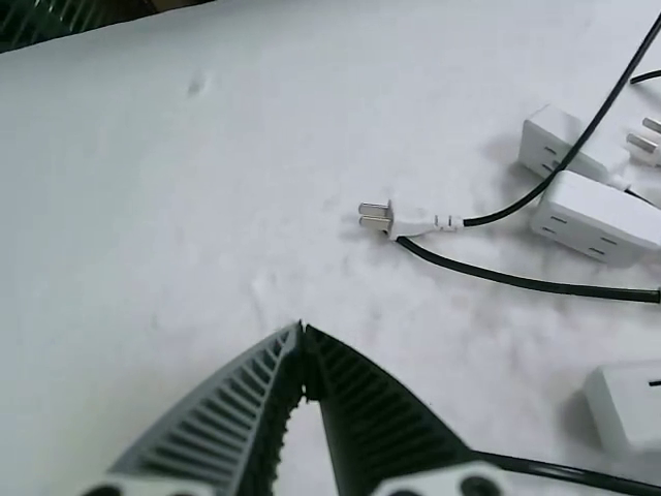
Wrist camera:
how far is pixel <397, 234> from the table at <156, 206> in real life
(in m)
0.136

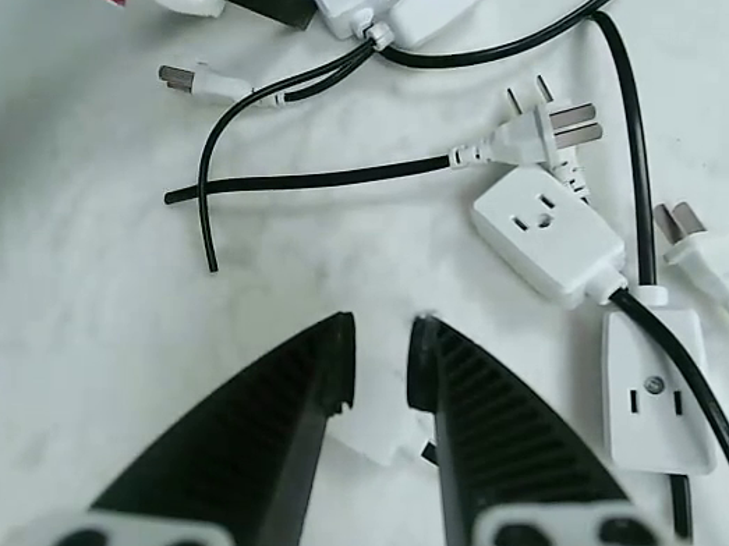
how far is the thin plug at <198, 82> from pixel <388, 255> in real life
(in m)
0.115

